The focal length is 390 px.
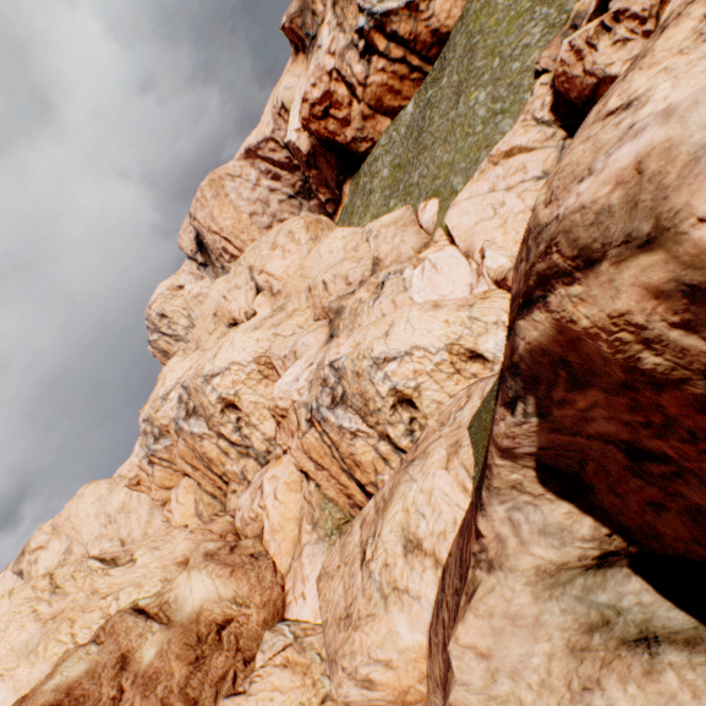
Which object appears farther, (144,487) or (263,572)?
(144,487)

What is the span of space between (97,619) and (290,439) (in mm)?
17727

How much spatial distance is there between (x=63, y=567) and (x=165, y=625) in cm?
1270

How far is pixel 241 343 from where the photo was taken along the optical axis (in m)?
43.3

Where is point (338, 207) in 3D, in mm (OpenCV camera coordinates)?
(-2528, -24823, 67099)

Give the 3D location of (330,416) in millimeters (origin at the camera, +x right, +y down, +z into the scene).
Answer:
(-1328, 3821, 23429)

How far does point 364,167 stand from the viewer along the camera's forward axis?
54.0 m

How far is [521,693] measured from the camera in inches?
87.1

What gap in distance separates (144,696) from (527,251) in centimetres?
2655

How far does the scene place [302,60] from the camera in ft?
217

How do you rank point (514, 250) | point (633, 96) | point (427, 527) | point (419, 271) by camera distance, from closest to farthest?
point (633, 96) < point (427, 527) < point (514, 250) < point (419, 271)

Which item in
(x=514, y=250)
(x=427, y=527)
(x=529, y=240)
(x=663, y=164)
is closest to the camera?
(x=663, y=164)

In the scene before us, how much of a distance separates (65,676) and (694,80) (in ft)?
94.4

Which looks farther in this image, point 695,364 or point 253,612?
point 253,612

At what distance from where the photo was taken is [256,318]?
2231 inches

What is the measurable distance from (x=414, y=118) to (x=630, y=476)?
5117 centimetres

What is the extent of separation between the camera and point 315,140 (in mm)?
60976

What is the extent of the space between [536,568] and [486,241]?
2461 centimetres

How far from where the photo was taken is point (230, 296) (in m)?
57.9

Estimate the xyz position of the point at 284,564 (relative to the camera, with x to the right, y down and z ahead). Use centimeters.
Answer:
(-514, 1585, 2913)

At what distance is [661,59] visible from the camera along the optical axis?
2.14m

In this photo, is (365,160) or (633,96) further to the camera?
(365,160)

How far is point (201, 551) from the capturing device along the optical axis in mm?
28726
